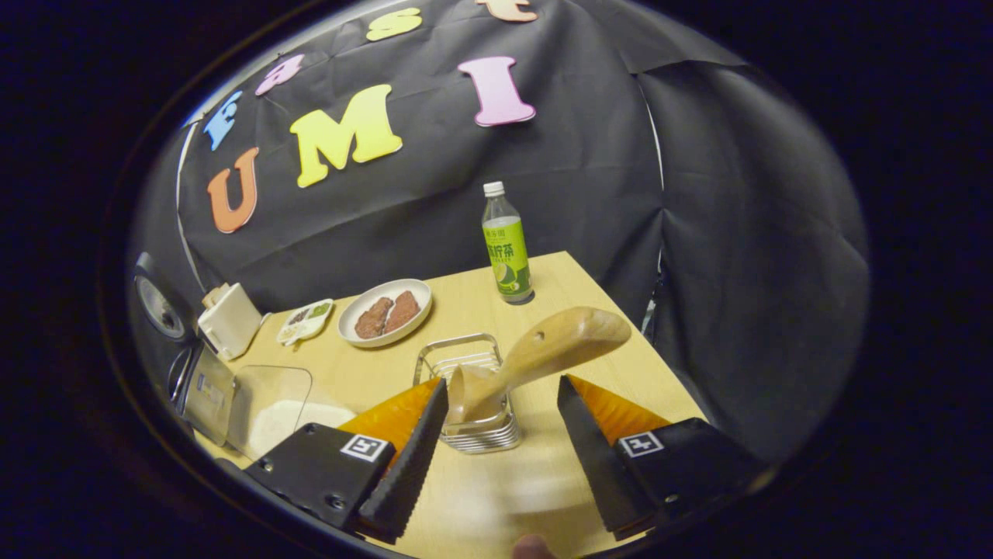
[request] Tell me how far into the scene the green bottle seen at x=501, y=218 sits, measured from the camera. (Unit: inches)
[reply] ~13.8 in
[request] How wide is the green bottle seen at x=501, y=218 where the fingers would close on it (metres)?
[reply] ~0.056 m
